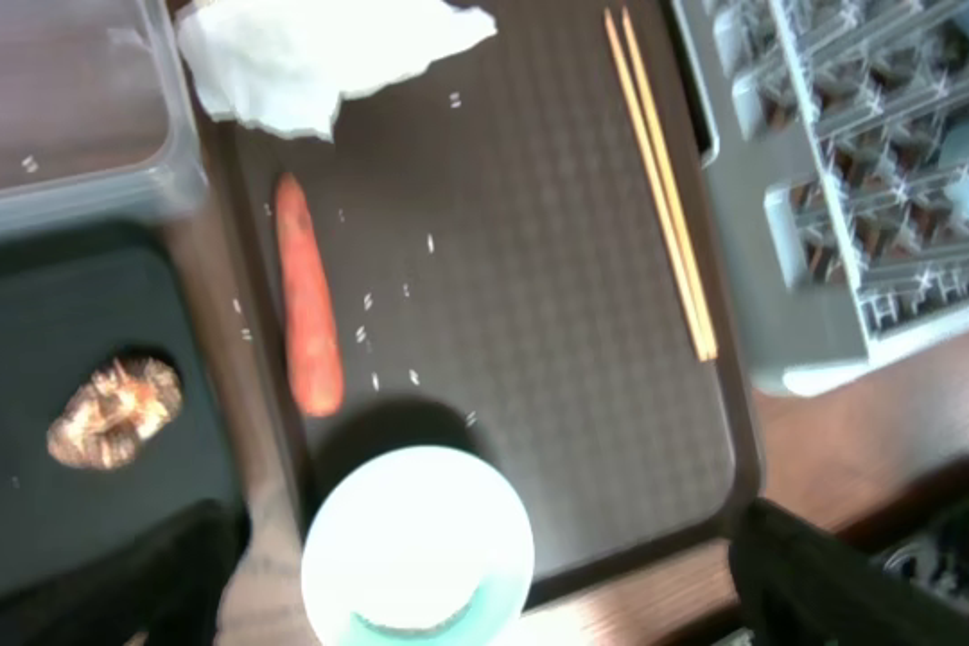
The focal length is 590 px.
Does dragging the orange carrot leftward take it away from the middle of the image?
Yes
Is the white tissue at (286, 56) in the direction the gripper goes when it moves right in the camera image?
No
